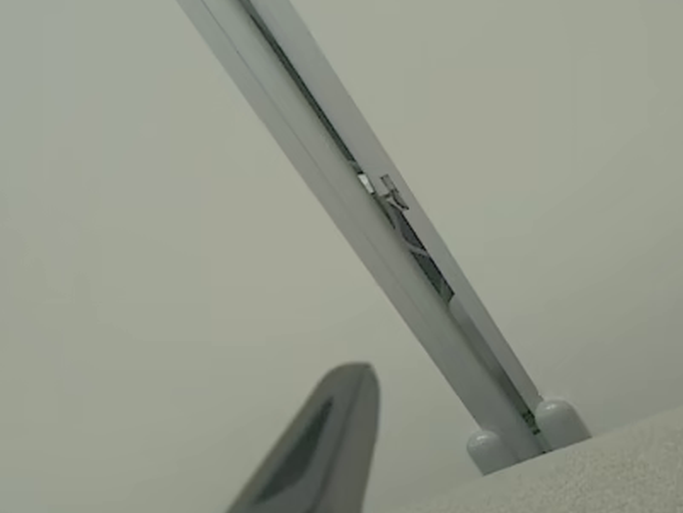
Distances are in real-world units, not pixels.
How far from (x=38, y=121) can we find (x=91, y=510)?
1.495ft

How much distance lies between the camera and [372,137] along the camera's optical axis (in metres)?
0.715

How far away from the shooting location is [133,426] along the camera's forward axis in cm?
93.5

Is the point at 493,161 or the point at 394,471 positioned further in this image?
the point at 394,471

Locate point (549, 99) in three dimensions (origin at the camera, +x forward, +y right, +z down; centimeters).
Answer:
(64.5, 16.0, -12.3)

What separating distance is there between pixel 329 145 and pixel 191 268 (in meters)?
0.186

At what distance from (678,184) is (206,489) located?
0.599 metres

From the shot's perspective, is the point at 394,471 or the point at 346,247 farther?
the point at 394,471

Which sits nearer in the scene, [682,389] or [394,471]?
[682,389]

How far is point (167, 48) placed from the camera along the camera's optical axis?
73.4 cm

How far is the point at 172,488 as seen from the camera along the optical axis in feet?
3.147

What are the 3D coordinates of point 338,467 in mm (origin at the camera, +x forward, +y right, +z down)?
(91, 0, 23)

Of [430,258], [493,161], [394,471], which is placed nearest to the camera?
[493,161]

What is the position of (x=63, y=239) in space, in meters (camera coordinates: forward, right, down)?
(0.852, -0.249, -0.014)

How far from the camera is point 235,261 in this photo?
31.61 inches

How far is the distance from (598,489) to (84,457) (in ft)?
2.312

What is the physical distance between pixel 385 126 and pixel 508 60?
118 millimetres

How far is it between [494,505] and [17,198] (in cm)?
57.1

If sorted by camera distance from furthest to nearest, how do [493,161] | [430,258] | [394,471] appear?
[394,471] > [430,258] > [493,161]

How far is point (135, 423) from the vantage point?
93.2cm

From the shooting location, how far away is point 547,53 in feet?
2.068

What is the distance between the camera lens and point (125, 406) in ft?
3.033

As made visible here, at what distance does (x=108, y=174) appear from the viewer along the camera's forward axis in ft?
2.641
